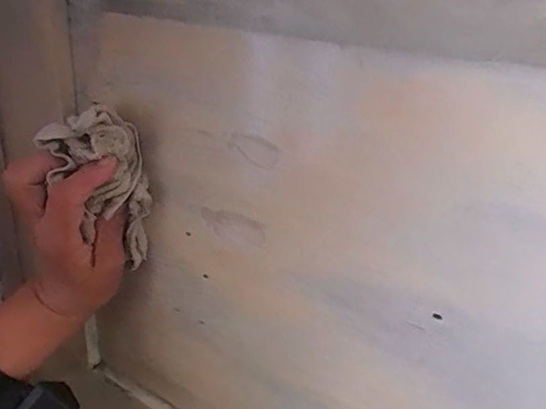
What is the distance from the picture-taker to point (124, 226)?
1.095 feet

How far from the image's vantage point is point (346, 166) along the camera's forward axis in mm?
250

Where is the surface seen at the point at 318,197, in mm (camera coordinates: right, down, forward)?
(26, -4, 265)

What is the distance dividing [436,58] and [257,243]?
15.1 centimetres

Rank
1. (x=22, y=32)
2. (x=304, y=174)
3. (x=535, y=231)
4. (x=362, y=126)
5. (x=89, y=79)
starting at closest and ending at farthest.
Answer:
1. (x=535, y=231)
2. (x=362, y=126)
3. (x=304, y=174)
4. (x=89, y=79)
5. (x=22, y=32)

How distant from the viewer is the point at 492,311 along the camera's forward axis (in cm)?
22.6

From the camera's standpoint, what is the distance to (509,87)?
193 mm

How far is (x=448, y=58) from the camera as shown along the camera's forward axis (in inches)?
7.98

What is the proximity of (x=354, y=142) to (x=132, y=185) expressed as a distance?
0.154 m

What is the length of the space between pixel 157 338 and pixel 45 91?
1.035 feet

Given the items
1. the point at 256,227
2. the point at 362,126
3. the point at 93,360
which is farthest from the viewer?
the point at 93,360

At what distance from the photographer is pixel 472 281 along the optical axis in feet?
0.744

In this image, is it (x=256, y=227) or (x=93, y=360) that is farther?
(x=93, y=360)

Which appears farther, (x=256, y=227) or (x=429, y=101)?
(x=256, y=227)

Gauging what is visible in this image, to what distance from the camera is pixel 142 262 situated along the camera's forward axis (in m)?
0.357

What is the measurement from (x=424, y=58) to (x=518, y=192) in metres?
0.073

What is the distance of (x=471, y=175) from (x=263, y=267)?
0.140 metres

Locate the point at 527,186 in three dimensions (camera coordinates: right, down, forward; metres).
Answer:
(0.110, -0.008, 0.201)

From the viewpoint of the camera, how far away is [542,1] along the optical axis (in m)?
0.177

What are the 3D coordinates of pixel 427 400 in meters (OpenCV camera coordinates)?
(0.088, 0.111, 0.262)

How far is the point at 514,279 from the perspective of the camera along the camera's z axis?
216 millimetres

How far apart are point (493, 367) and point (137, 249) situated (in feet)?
0.801

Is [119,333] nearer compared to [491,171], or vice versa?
[491,171]
